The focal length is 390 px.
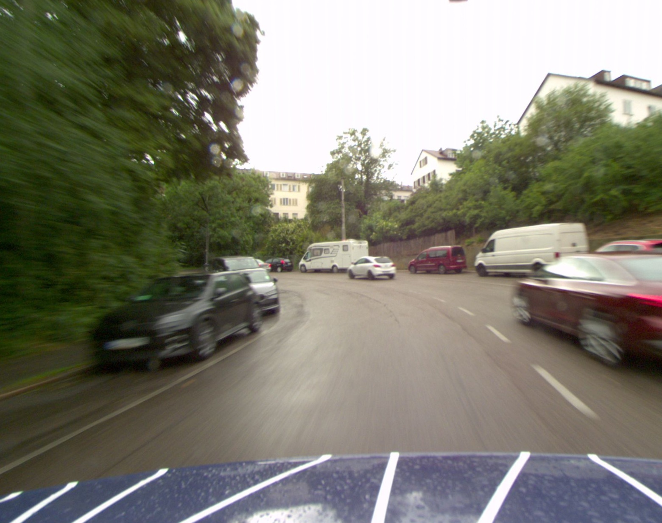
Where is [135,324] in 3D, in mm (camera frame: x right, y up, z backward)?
(-2951, -975, -6664)

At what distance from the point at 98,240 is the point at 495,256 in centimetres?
1693

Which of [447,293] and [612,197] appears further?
[612,197]

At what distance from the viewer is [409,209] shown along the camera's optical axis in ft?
135

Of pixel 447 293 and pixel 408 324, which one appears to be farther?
pixel 447 293

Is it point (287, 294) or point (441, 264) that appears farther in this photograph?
point (441, 264)

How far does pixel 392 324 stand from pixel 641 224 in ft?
53.6

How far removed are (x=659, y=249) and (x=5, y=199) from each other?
1593cm

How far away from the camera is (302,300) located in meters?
16.7

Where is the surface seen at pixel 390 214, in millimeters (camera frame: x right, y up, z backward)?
(6944, 5228, -42149)

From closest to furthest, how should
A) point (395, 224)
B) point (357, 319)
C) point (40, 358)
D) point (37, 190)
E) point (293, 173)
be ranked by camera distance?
point (37, 190), point (40, 358), point (357, 319), point (395, 224), point (293, 173)

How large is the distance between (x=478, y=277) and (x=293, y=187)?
205 feet

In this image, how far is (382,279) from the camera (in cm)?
2396

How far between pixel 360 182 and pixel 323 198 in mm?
11932

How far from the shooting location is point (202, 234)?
52471mm

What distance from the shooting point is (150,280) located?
1444 centimetres

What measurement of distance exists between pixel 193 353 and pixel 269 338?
249 cm

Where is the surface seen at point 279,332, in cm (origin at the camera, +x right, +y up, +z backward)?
(-115, -175, -985)

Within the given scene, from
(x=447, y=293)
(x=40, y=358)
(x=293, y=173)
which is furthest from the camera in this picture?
(x=293, y=173)

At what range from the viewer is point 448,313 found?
10041 millimetres

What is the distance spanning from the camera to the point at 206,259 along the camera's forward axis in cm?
5359

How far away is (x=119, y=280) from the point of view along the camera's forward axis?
448 inches

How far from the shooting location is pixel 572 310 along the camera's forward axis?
17.0 feet
